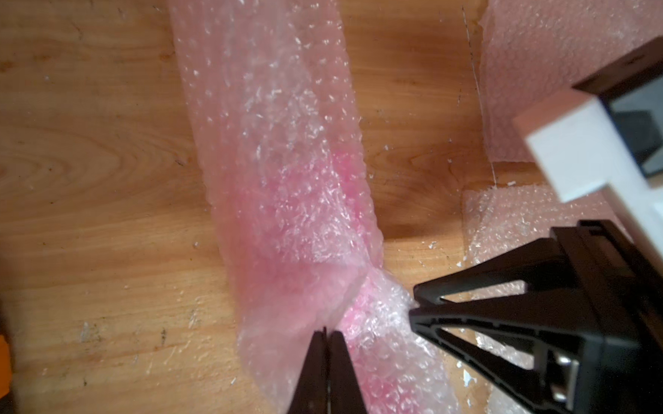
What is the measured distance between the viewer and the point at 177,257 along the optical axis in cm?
18.3

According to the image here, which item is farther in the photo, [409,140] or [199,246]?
[409,140]

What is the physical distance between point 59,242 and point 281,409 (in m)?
0.181

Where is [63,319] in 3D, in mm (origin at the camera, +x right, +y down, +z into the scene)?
(-180, 71, 168)

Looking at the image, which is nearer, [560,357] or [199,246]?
[560,357]

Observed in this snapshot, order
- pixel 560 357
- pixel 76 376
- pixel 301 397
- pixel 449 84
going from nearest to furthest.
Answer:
pixel 301 397 < pixel 560 357 < pixel 76 376 < pixel 449 84

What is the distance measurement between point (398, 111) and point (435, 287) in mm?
141

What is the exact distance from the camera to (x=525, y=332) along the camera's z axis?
0.123 m

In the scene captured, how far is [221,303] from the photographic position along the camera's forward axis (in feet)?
0.620

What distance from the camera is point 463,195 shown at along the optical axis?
23.5 centimetres

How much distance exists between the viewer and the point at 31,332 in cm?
16.4

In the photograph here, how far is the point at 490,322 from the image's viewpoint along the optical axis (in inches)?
5.02

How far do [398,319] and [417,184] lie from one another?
0.369ft

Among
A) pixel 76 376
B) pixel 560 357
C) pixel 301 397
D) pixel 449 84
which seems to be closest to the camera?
pixel 301 397

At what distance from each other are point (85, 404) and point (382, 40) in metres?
0.341

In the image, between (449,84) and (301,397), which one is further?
(449,84)

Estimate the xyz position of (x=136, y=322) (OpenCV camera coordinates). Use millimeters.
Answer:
(-138, 76, 177)

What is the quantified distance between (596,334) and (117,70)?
302 mm

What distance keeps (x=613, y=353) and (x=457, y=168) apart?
6.33 inches

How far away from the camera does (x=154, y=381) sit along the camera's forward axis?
0.178m

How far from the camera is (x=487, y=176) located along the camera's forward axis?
0.241 metres

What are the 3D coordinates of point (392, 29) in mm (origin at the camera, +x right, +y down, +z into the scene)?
(54, -149, 224)

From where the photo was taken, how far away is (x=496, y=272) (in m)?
0.148
